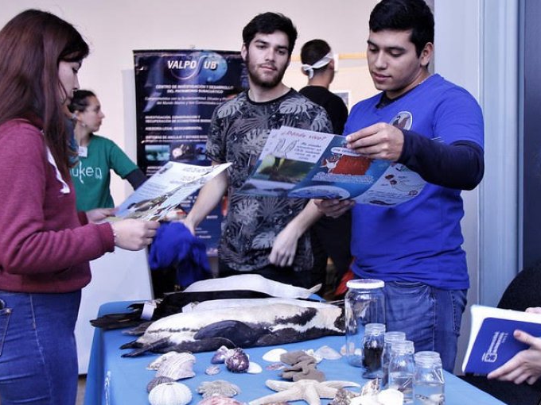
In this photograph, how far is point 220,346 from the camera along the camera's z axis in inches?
67.2

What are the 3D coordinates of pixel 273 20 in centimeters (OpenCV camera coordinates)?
(1, -68, 255)

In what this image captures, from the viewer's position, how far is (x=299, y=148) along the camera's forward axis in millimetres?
1500

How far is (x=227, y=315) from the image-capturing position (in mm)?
1764

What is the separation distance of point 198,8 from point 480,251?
389 centimetres

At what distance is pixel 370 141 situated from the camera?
1.49m

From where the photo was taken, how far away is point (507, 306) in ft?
7.79

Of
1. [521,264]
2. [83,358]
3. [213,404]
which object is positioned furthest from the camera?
[83,358]

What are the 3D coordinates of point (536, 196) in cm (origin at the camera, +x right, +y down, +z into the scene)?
(104, -2, 262)

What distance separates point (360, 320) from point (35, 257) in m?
0.75

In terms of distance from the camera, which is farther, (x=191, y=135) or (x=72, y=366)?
(x=191, y=135)

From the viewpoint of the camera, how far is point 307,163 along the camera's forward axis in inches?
61.6

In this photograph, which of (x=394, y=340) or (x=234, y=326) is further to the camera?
(x=234, y=326)

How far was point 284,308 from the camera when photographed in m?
1.79

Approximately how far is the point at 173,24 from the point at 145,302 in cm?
410

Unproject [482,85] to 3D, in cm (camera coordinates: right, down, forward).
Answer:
(87, -48, 278)

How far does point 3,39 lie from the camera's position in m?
1.61

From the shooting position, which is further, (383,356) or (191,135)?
(191,135)

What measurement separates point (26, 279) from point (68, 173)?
0.93 feet

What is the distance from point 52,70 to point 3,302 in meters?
0.55

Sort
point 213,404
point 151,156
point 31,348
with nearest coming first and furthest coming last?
point 213,404 < point 31,348 < point 151,156

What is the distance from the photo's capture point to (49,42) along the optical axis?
5.34 ft

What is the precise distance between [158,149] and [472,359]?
4544 millimetres
